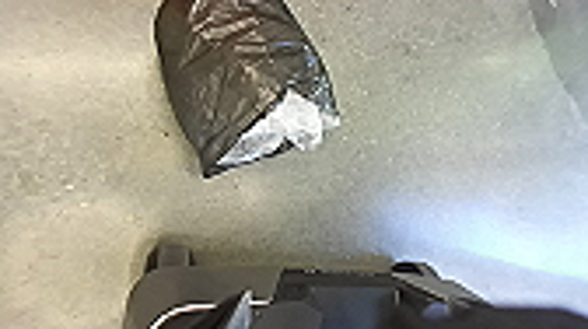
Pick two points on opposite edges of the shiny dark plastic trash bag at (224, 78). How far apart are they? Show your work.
Physical size ≈ 26.1 cm
Edges: (168, 94), (316, 53)
Apparent size = √((316 - 168)² + (94 - 53)²) = 154 px
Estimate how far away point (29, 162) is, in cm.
55.7
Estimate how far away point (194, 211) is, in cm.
65.6
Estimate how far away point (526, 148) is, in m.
1.14
